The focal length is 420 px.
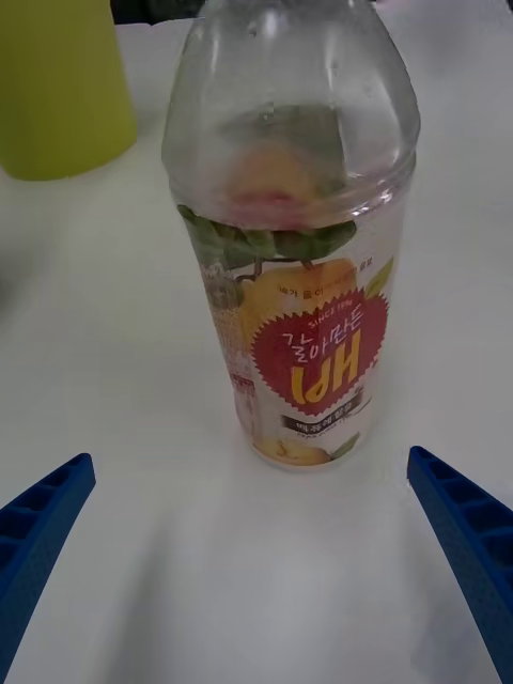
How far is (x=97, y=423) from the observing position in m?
0.24

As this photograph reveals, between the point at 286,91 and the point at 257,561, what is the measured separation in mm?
176

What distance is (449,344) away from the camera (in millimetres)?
242

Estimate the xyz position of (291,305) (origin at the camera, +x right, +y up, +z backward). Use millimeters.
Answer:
(10, 11, -118)

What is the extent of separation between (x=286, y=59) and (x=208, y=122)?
0.02 metres

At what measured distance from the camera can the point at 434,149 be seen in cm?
37.7

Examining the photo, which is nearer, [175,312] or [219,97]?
[219,97]

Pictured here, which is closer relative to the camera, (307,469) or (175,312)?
(307,469)

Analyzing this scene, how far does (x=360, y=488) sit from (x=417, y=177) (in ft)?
0.90

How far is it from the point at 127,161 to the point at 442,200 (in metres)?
0.31

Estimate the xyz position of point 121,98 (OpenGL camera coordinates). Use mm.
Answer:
(-137, 251, -426)

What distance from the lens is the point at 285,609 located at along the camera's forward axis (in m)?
0.17

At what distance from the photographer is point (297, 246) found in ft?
0.34

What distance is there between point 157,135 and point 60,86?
0.11m

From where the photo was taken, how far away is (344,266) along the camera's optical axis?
110 millimetres

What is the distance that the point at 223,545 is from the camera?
0.19 meters

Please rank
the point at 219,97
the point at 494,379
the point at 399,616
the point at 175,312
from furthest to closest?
1. the point at 175,312
2. the point at 494,379
3. the point at 399,616
4. the point at 219,97

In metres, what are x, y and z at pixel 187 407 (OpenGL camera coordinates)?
(-0.038, -0.036, -0.236)

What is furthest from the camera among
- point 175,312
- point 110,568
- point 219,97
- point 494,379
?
point 175,312

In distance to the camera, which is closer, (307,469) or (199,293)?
(307,469)

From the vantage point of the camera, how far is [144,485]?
0.21 m

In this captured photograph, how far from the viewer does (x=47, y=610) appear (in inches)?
7.08

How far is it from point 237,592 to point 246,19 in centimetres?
19.4
